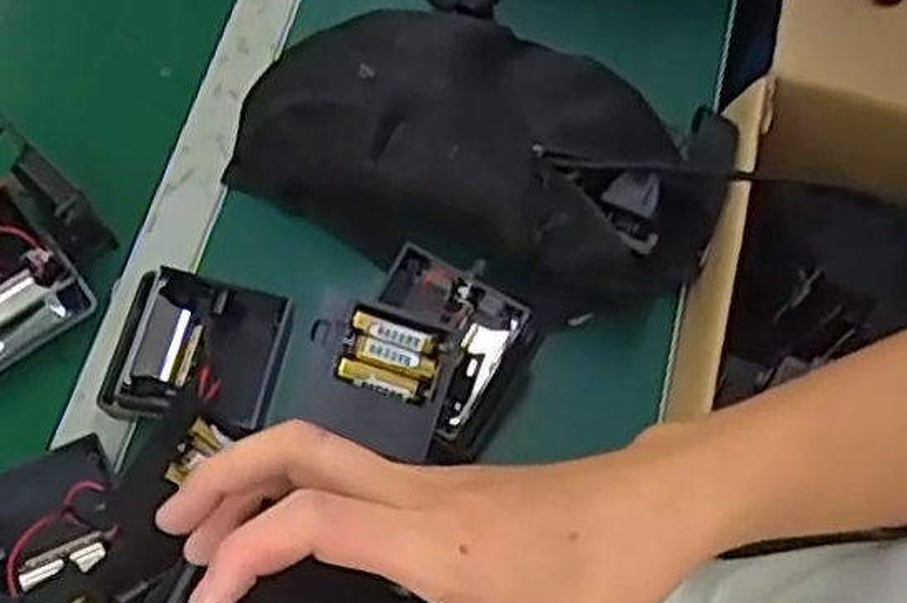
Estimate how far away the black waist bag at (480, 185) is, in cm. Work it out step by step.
Endpoints: (261, 75), (707, 248)
Actual size ≈ 29.5 cm
Apparent size = √((707 - 261)² + (248 - 75)²) = 478 px
Focal length ≈ 1040 px
Depth = focal length × actual size / apparent size = 1040 × 29.5 / 478 = 64.2 cm
